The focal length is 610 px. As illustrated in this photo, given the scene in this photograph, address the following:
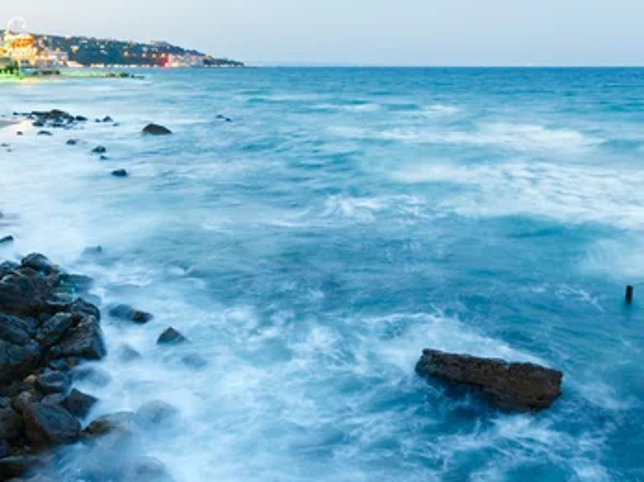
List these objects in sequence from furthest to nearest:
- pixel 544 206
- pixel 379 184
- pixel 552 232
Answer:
pixel 379 184 → pixel 544 206 → pixel 552 232

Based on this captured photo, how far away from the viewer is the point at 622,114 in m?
57.1

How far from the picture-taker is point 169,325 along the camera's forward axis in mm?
11639

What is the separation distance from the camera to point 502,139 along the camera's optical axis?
4080 cm

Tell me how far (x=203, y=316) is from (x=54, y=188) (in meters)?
13.9

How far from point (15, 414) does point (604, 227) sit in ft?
57.0

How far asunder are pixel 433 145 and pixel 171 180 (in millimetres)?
18159

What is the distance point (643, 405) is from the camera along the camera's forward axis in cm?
933

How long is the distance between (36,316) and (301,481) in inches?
220

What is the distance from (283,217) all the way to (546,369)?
41.3 feet

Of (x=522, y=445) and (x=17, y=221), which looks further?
(x=17, y=221)

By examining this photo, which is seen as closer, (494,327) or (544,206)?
(494,327)

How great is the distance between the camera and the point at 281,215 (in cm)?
2081

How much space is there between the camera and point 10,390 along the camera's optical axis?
816 centimetres

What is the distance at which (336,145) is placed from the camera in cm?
3851

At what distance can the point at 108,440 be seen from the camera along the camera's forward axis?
25.4ft

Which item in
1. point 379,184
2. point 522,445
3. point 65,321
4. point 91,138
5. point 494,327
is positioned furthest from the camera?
point 91,138

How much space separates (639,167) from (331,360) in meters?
24.9

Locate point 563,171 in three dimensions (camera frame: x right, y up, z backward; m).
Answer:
(11.31, 3.23, -29.08)

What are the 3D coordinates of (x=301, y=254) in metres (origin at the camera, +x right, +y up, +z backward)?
(-0.56, -0.39, -16.42)

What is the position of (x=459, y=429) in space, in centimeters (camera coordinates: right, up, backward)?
(198, -272, -870)

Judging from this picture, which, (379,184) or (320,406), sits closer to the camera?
(320,406)

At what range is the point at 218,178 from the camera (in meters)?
27.2
